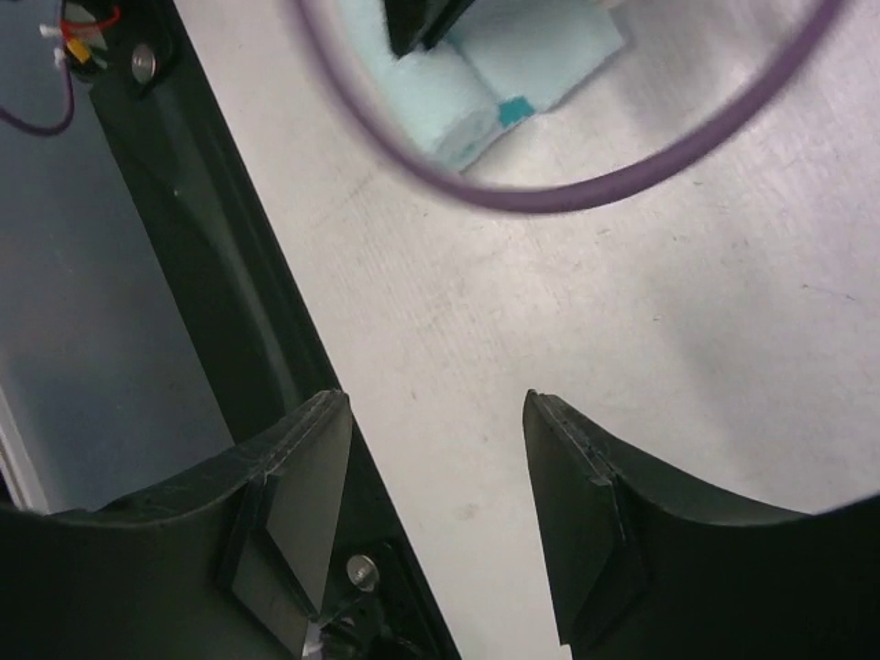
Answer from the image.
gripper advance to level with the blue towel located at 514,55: 23.3 cm
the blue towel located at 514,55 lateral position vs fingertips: 4.7 cm right
